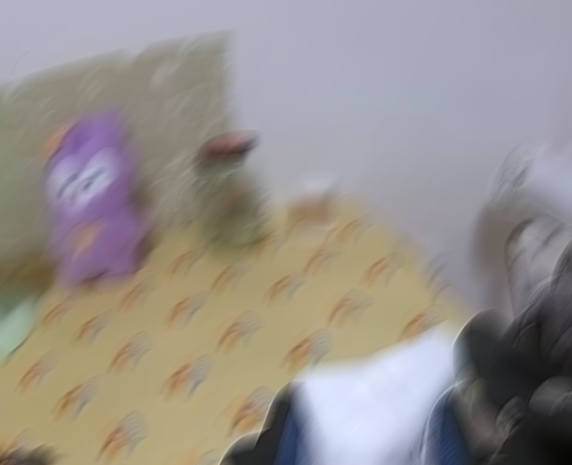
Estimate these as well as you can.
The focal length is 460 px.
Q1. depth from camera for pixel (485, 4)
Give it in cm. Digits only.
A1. 67.7

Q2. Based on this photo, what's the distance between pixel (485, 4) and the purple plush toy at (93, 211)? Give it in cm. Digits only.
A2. 69.3

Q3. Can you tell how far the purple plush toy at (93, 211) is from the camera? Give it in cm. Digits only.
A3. 56.8

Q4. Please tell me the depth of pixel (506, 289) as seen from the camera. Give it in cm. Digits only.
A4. 94.8

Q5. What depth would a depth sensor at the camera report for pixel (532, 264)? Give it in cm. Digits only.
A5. 71.3

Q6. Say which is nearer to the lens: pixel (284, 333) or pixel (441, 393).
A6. pixel (441, 393)

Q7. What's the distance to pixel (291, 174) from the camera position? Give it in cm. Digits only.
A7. 73.0

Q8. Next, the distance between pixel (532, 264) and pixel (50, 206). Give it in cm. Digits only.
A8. 76.4

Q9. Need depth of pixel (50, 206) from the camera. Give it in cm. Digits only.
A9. 58.6

